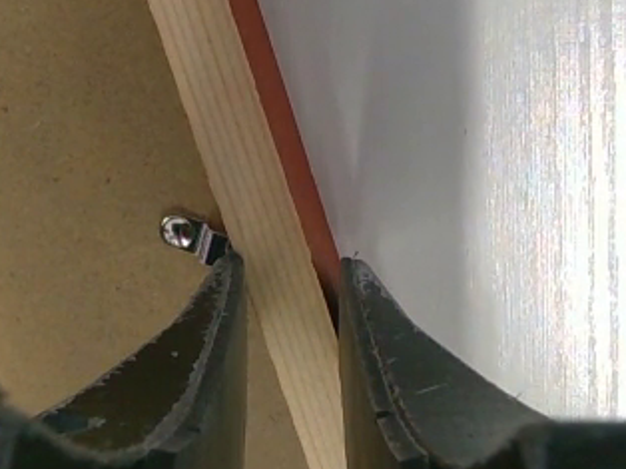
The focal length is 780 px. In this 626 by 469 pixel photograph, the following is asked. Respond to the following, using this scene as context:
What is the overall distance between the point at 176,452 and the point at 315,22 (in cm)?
10.8

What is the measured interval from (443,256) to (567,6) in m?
0.06

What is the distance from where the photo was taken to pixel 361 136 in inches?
6.20

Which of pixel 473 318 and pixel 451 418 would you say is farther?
pixel 473 318

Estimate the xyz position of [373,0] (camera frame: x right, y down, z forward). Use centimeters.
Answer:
(1.2, -4.6, 14.9)

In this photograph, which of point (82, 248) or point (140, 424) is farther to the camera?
point (82, 248)

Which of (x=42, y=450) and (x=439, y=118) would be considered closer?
(x=42, y=450)

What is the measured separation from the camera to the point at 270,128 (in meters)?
0.14

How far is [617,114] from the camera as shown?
0.15 m

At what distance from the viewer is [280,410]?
17.4 centimetres

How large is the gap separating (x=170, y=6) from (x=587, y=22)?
0.08 m

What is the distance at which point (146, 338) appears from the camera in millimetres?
180

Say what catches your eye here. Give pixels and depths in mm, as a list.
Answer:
- rails (186, 232): 167 mm

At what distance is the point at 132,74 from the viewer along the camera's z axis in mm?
158

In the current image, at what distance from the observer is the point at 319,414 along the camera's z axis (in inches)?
6.17

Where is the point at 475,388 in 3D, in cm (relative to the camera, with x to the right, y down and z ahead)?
(1.8, 1.7, 8.5)

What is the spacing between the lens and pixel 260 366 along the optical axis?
17.1 centimetres

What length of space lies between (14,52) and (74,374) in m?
0.08
